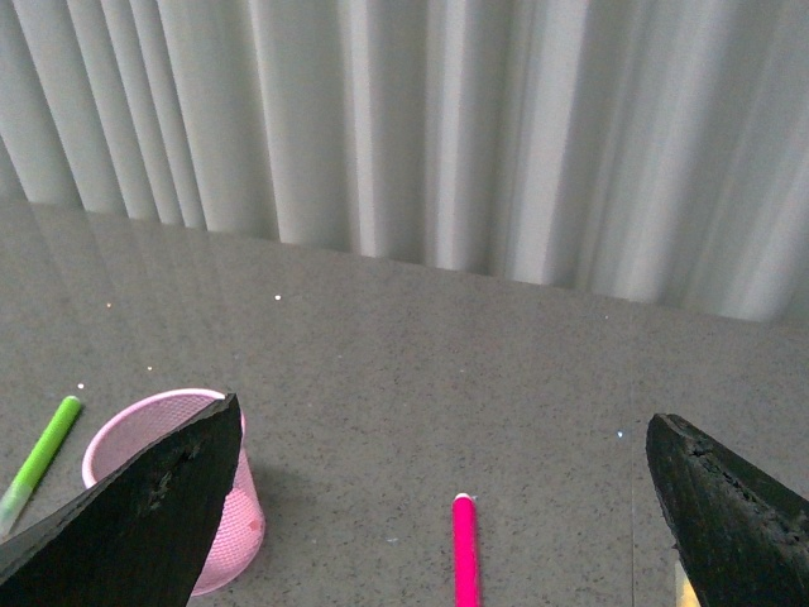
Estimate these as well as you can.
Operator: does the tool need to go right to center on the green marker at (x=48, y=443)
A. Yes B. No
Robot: B
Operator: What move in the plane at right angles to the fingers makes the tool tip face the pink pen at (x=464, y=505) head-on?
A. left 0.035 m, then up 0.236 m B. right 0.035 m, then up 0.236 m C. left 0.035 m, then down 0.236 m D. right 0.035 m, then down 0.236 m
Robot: D
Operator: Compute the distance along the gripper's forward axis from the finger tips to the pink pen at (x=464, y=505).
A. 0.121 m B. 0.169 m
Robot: B
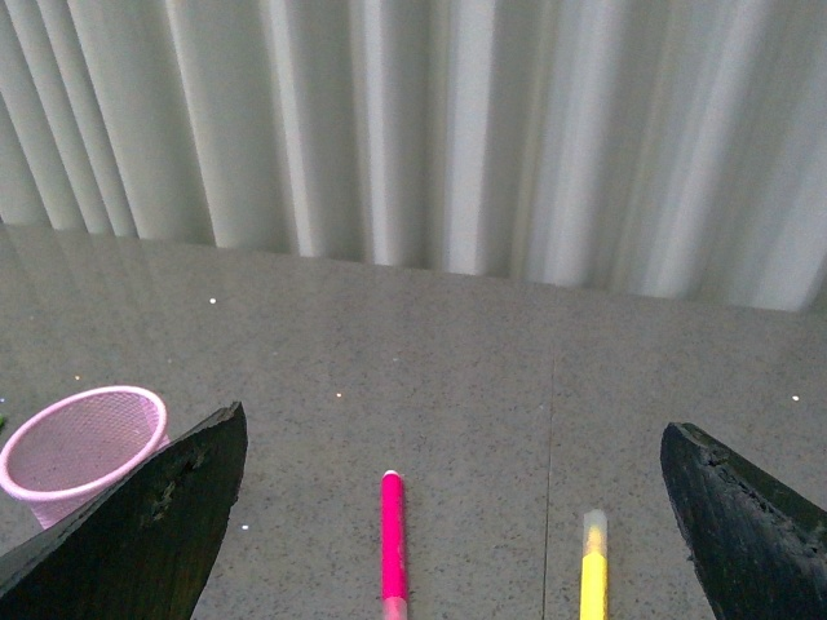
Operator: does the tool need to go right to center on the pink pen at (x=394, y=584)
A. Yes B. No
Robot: B
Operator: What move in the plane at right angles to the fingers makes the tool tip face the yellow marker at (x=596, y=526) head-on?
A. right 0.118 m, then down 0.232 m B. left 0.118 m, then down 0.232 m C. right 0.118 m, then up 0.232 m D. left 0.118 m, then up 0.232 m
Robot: A
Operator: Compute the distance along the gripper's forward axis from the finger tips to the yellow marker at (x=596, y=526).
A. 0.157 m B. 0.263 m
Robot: A
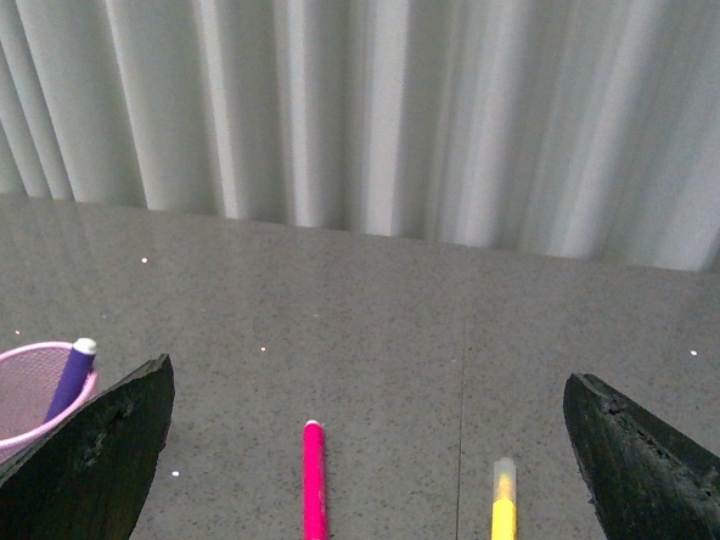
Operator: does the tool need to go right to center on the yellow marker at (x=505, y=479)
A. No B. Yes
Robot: B
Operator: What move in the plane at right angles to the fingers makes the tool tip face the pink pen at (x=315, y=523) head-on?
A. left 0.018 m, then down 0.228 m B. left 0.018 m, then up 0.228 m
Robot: A
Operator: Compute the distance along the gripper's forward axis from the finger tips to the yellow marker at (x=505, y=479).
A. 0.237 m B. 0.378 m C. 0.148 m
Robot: C
